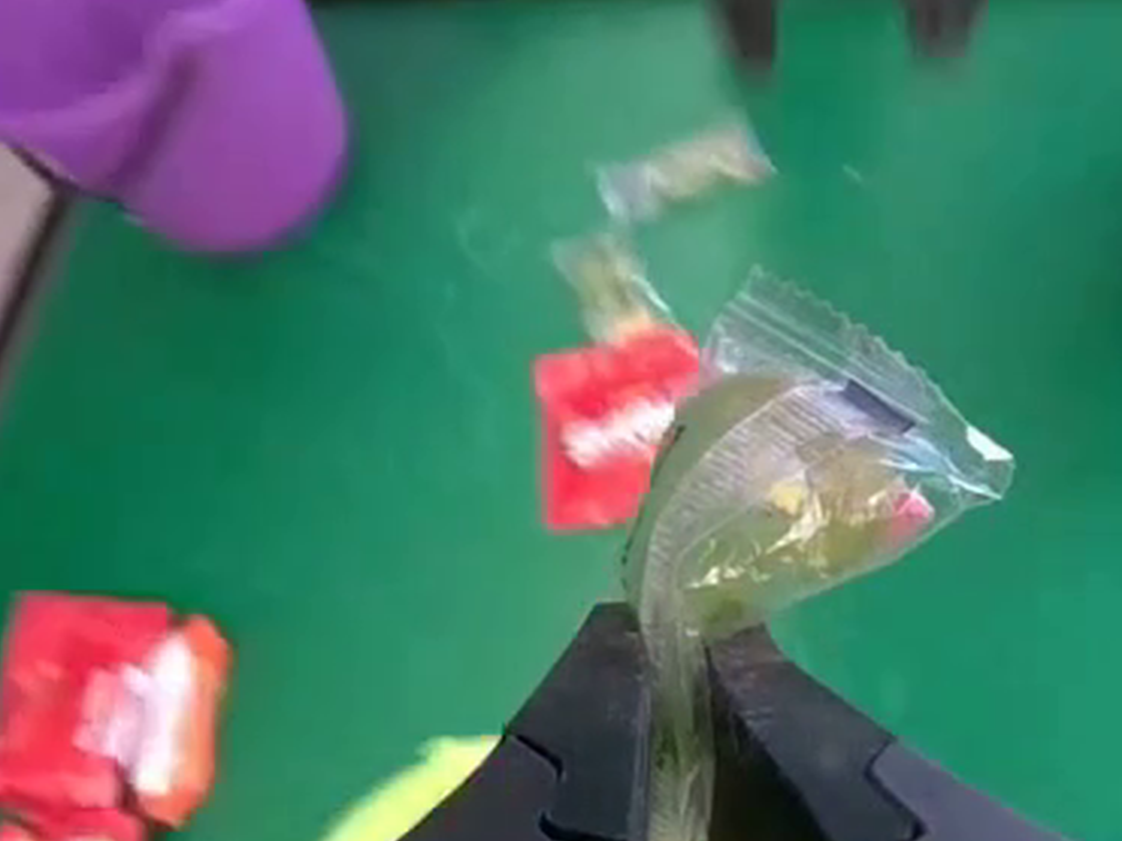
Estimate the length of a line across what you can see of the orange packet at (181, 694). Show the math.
True size ≈ 8.1 cm
Endpoints: (165, 823), (192, 619)
Size in the image = √((192 − 165)² + (823 − 619)²) = 206 px
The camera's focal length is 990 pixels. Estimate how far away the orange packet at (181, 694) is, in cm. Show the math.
Distance from the camera = focal length × true size ÷ size in the image = 990 × 8.1 ÷ 206 = 38.9 cm
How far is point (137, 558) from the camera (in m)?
0.444
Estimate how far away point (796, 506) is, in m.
0.094
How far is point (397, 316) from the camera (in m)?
0.461
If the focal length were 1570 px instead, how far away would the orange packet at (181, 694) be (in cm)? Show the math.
Distance from the camera = focal length × true size ÷ size in the image = 1570 × 8.1 ÷ 206 = 61.7 cm
